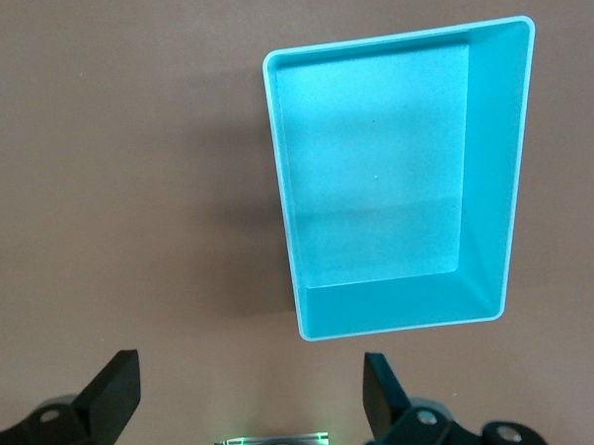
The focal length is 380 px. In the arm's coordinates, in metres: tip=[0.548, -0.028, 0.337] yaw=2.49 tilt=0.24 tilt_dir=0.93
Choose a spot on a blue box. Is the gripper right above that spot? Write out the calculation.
Blue box: at (398, 128)
Going straight down, the gripper lands at: (268, 177)
Gap right in the picture ≈ 0.157 m
Gap up in the picture ≈ 0.060 m
Picture right, in the arm's axes = (cos(yaw), sin(yaw)) = (cos(2.49), sin(2.49)) = (-0.795, 0.606)
Picture up, in the arm's axes = (-sin(yaw), cos(yaw)) = (-0.606, -0.795)
Move = gap right × picture right + gap up × picture up = 0.157 × (-0.795, 0.606) + 0.060 × (-0.606, -0.795) = (-0.161, 0.047) m
New position = tip + move = (0.548, -0.028) + (-0.161, 0.047) = (0.387, 0.019) m
Distance to move = √((-0.161)² + 0.047²) = 0.168 m
Lined up (within 0.02 m)? 0.168 ≥ 0.02, so no
